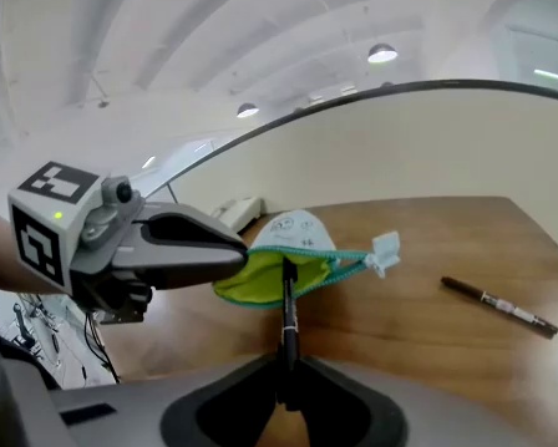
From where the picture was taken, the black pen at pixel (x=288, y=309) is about 12.5 centimetres away.
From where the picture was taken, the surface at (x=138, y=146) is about 385.4 centimetres away.
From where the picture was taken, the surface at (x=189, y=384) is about 5.4 centimetres away.
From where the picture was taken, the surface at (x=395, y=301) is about 17.2 centimetres away.
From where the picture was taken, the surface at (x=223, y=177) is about 71.5 centimetres away.
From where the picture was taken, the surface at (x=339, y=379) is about 6.0 centimetres away.
